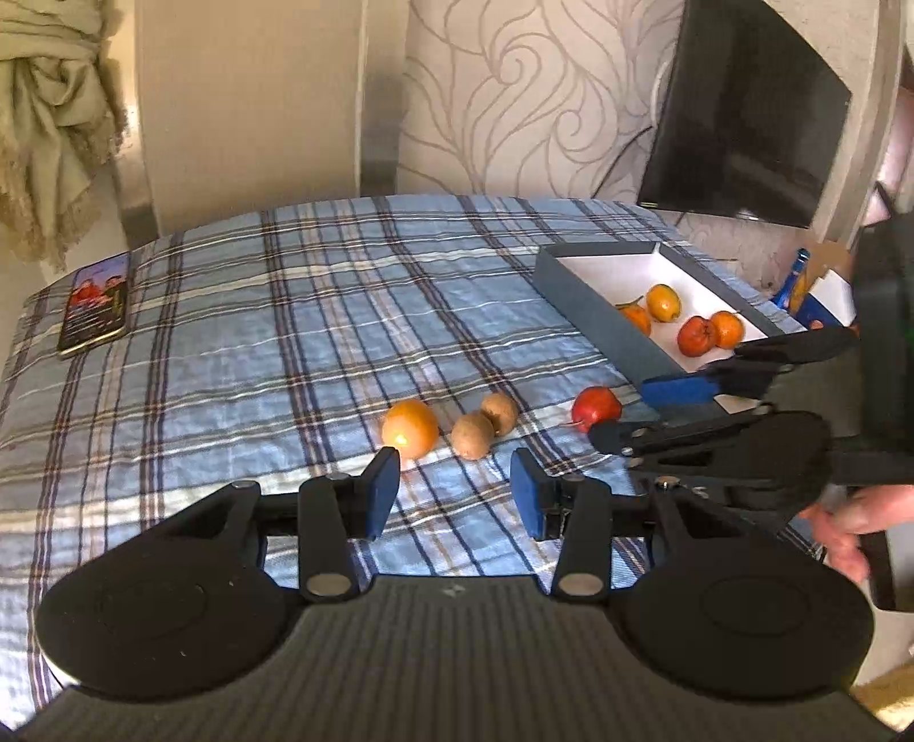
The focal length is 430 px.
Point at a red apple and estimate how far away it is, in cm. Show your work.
Location: (596, 406)
Opposite edges: (570, 417), (616, 398)
Span in the image = sqrt((616 - 570)**2 + (417 - 398)**2) = 50 px
Real span ~ 3.1 cm
Depth = focal length * real span / span in the image = 430 * 3.1 / 50 = 26.7 cm
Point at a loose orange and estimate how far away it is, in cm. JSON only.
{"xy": [410, 428], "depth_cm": 21.9}
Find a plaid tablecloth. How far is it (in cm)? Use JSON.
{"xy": [286, 320], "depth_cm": 31.4}
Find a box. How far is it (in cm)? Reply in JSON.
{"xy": [594, 309], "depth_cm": 31.4}
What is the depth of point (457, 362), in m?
0.296
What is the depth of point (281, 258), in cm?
37.9
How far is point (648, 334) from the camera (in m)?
0.313
